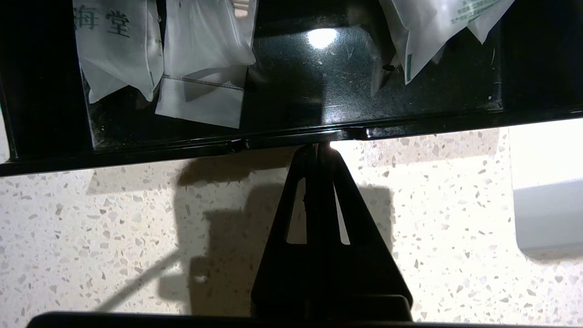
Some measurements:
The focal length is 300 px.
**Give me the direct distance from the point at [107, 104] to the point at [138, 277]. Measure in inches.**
~4 inches.

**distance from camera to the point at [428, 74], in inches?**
~6 inches.

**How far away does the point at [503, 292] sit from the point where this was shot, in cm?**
~16 centimetres.

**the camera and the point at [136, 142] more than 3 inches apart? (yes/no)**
Yes.

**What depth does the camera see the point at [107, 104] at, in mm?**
~148 millimetres.

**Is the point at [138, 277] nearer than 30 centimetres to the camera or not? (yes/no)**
Yes.

